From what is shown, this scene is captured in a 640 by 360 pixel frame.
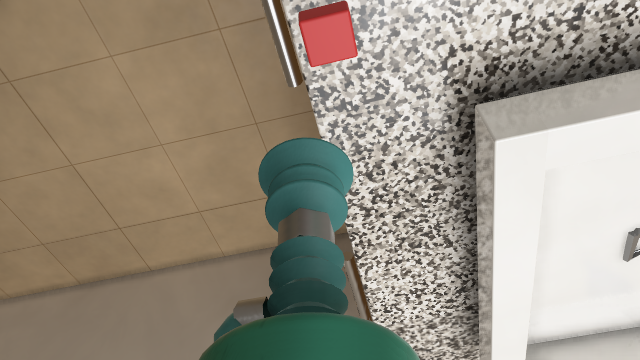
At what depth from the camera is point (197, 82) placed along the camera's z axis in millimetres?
1408

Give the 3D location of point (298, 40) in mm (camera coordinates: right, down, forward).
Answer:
(-17, -108, 369)

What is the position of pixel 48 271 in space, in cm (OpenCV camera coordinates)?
(-110.3, 37.2, 193.0)

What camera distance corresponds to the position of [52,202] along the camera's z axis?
1.69 metres

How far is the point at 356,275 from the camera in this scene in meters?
0.88

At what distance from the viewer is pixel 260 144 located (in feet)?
5.14

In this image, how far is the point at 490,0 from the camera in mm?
356

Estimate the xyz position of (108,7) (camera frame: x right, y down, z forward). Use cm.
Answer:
(-55.7, -45.5, 125.2)

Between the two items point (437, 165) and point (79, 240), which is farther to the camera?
point (79, 240)

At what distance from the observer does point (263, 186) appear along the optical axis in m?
0.12

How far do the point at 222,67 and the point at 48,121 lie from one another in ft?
1.91

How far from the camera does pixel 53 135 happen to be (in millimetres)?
1504

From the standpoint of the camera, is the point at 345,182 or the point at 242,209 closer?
the point at 345,182

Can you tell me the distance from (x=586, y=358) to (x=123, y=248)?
1680 millimetres

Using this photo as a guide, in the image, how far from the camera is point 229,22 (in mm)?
1294

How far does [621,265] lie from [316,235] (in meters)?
0.55

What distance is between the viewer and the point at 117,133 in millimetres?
1511

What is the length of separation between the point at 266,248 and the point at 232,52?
2.761 ft

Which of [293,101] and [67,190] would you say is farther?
[67,190]

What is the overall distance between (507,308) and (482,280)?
0.04 metres

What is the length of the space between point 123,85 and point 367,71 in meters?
1.20

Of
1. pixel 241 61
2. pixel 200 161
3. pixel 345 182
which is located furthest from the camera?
pixel 200 161

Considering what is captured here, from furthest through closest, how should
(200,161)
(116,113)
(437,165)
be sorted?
(200,161) → (116,113) → (437,165)
